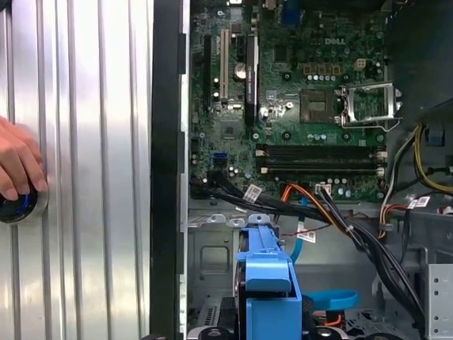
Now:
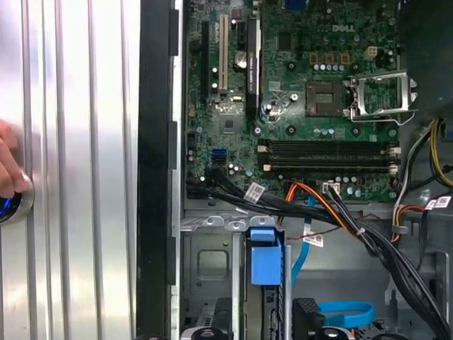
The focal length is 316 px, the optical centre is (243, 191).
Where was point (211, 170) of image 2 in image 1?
[212, 173]
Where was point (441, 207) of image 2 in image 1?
[421, 206]
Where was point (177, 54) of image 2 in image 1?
[184, 72]
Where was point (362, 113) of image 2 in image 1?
[352, 120]
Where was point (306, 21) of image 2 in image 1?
[300, 34]
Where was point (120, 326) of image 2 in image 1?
[129, 316]
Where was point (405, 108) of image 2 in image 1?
[391, 116]
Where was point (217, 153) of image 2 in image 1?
[218, 157]
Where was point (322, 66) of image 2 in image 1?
[315, 77]
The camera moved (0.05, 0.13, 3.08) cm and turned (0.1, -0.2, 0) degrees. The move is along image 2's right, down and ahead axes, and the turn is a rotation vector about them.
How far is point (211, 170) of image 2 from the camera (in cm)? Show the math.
In image 1: (212, 173)
Lens distortion: small
Corrected for the turn = (212, 173) rotated by (-0.1, 0.2, 0) degrees = (213, 174)
Disparity in y = 174 - 170 = 4 px, too small to triangulate
Estimated depth ~ 32.4 cm
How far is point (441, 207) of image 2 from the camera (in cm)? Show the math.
In image 1: (421, 206)
Lens distortion: small
Corrected for the turn = (421, 206) rotated by (-0.1, 0.2, 0) degrees = (422, 207)
Disparity in x = 422 - 441 = -19 px
Pixels from centre = 422 - 243 = 179 px
Depth = (focal length * move right - pixels from centre * move ahead) / disparity = (316 * 0.05 - 179 * 3.08) / (-19) = (15.8 - 551.32) / (-19) = -535.52 / (-19) = 28.2 cm
